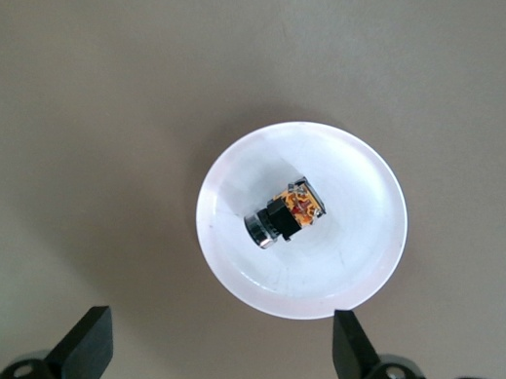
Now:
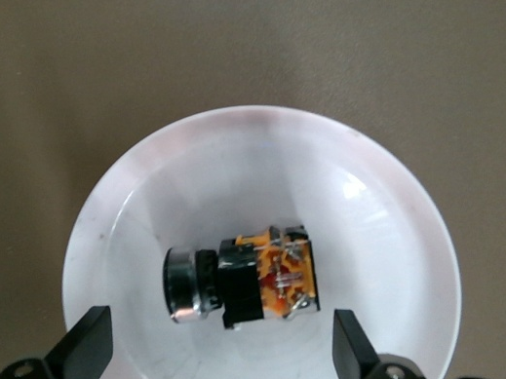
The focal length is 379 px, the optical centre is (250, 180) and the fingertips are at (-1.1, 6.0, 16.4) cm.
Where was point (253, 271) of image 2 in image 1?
[285, 209]
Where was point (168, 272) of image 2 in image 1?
[248, 227]
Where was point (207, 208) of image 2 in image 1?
[254, 189]
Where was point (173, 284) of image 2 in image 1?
[254, 233]
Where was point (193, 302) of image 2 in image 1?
[266, 236]
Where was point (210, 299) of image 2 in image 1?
[272, 230]
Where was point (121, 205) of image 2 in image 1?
[213, 207]
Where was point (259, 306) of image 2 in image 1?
[296, 223]
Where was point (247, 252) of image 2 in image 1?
[279, 202]
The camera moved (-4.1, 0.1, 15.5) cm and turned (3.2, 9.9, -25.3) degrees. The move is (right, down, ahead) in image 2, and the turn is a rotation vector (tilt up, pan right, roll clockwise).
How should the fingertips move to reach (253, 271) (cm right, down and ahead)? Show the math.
Match in image 1: (285, 209)
Lens distortion: small
With the camera's turn undone = (285, 209) rotated by (-3.2, -9.9, 25.3) degrees = (201, 228)
Shift in x = 201 − 253 = -52 px
Pixels from centre = 201 − 250 = -49 px
Depth = (focal length × move right − pixels from centre × move ahead) ÷ shift = (379 × (-4.1) − (-49) × 15.5) ÷ (-52) = (-1553.9 − (-759.5)) ÷ (-52) = -794.4 ÷ (-52) = 15.3 cm
Right of the camera = (x − centre x) × depth ÷ focal length = (253 − 250) × 15.3 ÷ 379 = 0.1 cm
Down from the camera = (y − centre y) × depth ÷ focal length = (271 − 180) × 15.3 ÷ 379 = 3.7 cm
Offset = (right, down, depth) − fingertips = (0.1, 3.7, 15.3) − (-1.1, 6.0, 16.4) = (1.2, -2.3, -1.1) cm
Between the fingers? no
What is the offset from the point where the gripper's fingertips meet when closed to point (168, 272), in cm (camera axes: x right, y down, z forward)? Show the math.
Match in image 1: (248, 227)
Lens distortion: small
With the camera's turn undone = (248, 227) rotated by (-3.2, -9.9, 25.3) degrees = (158, 229)
Shift in y = 229 − 272 = -43 px
Pixels from centre = 229 − 180 = 49 px
Depth = (focal length × move down − pixels from centre × move ahead) ÷ shift = (379 × 0.1 − 49 × 15.5) ÷ (-43) = (37.9 − 759.5) ÷ (-43) = -721.6 ÷ (-43) = 16.8 cm
Right of the camera = (x − centre x) × depth ÷ focal length = (168 − 250) × 16.8 ÷ 379 = -3.6 cm
Down from the camera = (y − centre y) × depth ÷ focal length = (272 − 180) × 16.8 ÷ 379 = 4.1 cm
Offset = (right, down, depth) − fingertips = (-3.6, 4.1, 16.8) − (-1.1, 6.0, 16.4) = (-2.5, -1.9, 0.4) cm
Between the fingers? no
